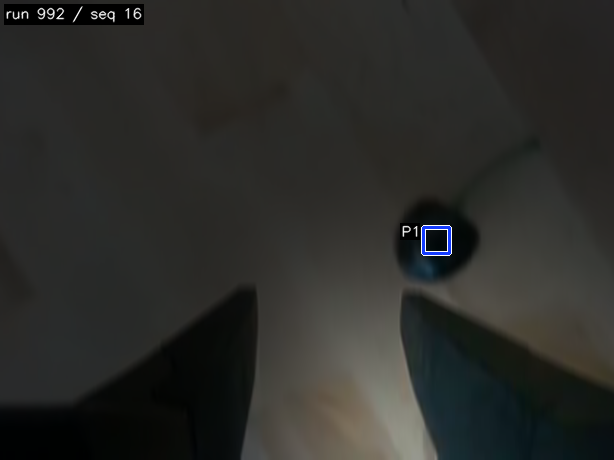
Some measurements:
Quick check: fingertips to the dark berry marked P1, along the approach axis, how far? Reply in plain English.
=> 2.9 centimeters or so.
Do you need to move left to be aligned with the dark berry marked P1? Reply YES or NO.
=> NO.
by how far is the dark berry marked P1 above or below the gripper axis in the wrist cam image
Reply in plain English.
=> 0.6 centimeters up in the wrist view.
